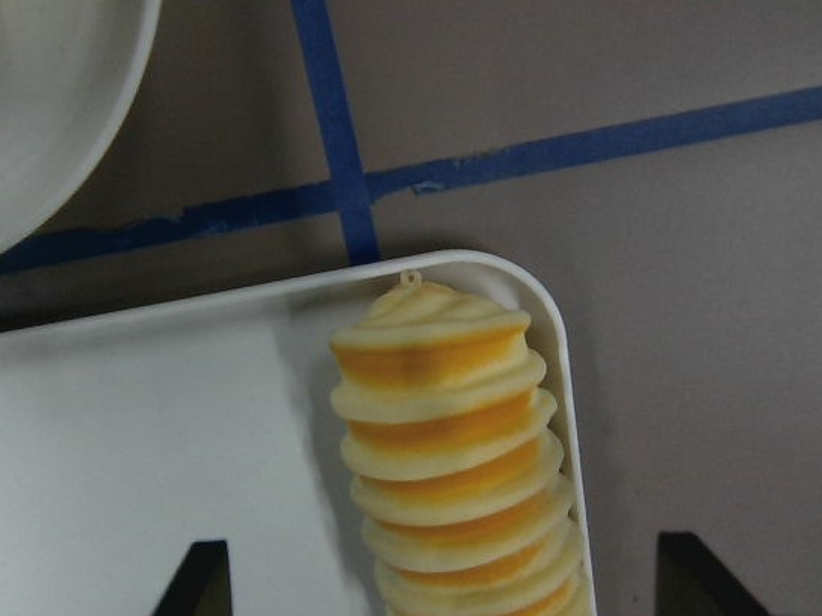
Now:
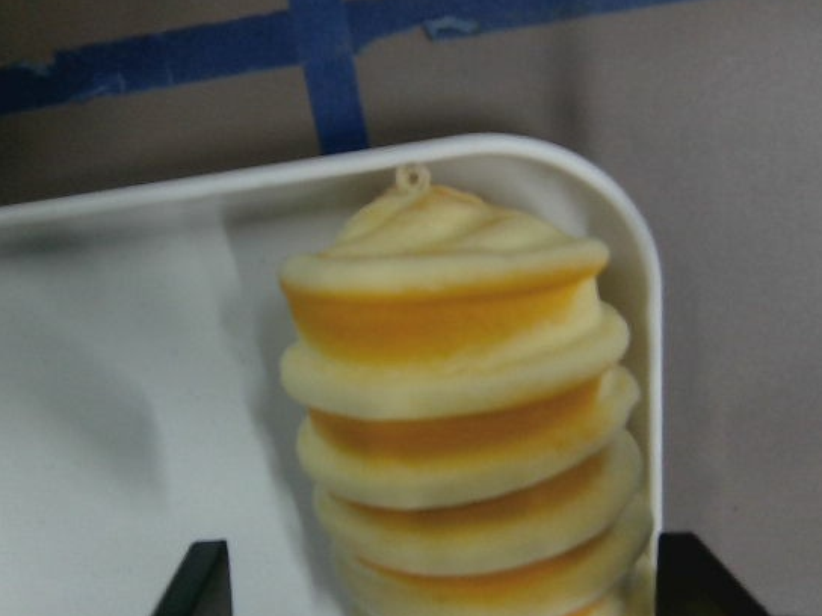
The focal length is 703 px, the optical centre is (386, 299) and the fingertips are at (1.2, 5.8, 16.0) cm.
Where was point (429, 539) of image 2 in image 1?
[429, 500]
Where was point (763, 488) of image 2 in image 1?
[654, 477]
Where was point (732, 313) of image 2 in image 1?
[617, 355]
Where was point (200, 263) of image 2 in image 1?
[271, 338]
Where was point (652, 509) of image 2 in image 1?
[575, 488]
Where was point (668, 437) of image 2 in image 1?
[585, 442]
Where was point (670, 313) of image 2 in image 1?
[575, 356]
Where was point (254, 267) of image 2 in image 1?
[307, 339]
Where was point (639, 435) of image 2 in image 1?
[563, 437]
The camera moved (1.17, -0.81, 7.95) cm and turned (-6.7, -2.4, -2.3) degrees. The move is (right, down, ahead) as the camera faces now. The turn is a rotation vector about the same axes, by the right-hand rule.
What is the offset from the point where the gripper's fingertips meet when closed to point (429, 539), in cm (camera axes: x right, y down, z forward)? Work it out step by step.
In image 1: (429, 500)
Lens distortion: small
Without the rotation = (429, 500) rotated by (6.7, 2.4, 2.3) degrees = (451, 416)
Disparity in y = 416 − 539 = -123 px
Pixels from centre = 416 − 299 = 117 px
Depth = (focal length × move down − pixels from centre × move ahead) / disparity = (703 × (-0.81) − 117 × 7.95) / (-123) = (-569.43 − 930.15) / (-123) = -1499.58 / (-123) = 12.2 cm
Right of the camera = (x − centre x) × depth / focal length = (429 − 386) × 12.2 / 703 = 0.7 cm
Down from the camera = (y − centre y) × depth / focal length = (539 − 299) × 12.2 / 703 = 4.2 cm
Offset = (right, down, depth) − fingertips = (0.7, 4.2, 12.2) − (1.2, 5.8, 16.0) = (-0.5, -1.6, -3.8) cm
Would the fingertips close on that exact spot? no
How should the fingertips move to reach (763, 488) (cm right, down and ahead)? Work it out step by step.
In image 1: (654, 477)
Lens distortion: small
Without the rotation = (654, 477) rotated by (6.7, 2.4, 2.3) degrees = (676, 405)
Disparity in x = 676 − 763 = -87 px
Pixels from centre = 676 − 386 = 290 px
Depth = (focal length × move right − pixels from centre × move ahead) / disparity = (703 × 1.17 − 290 × 7.95) / (-87) = (822.51 − 2305.5) / (-87) = -1482.99 / (-87) = 17.0 cm
Right of the camera = (x − centre x) × depth / focal length = (763 − 386) × 17.0 / 703 = 9.1 cm
Down from the camera = (y − centre y) × depth / focal length = (488 − 299) × 17.0 / 703 = 4.6 cm
Offset = (right, down, depth) − fingertips = (9.1, 4.6, 17.0) − (1.2, 5.8, 16.0) = (7.9, -1.2, 1.0) cm
Would the fingertips close on that exact spot? no
